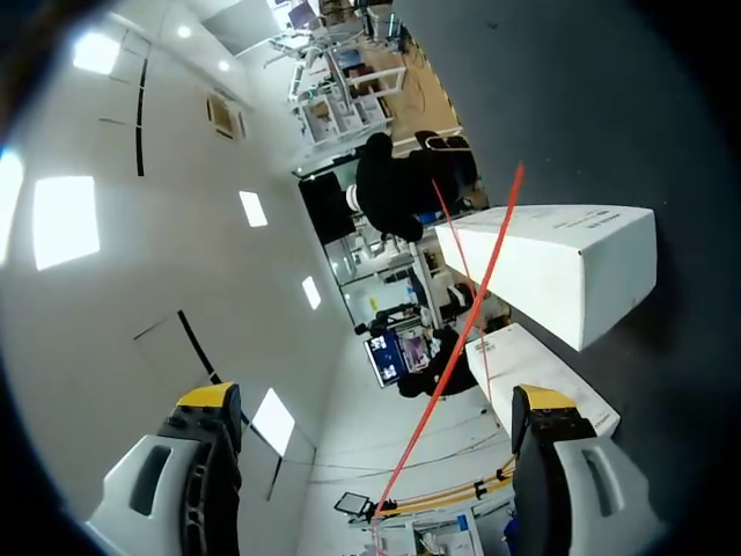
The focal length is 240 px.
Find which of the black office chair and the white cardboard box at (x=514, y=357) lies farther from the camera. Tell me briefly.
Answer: Farther: the black office chair
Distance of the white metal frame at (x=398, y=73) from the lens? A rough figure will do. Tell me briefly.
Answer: The camera is 201 centimeters from the white metal frame at (x=398, y=73).
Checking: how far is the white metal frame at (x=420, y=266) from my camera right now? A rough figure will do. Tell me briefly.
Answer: Its depth is about 185 centimeters.
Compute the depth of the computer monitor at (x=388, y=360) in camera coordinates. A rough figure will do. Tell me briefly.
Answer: Roughly 251 centimeters from the viewpoint.
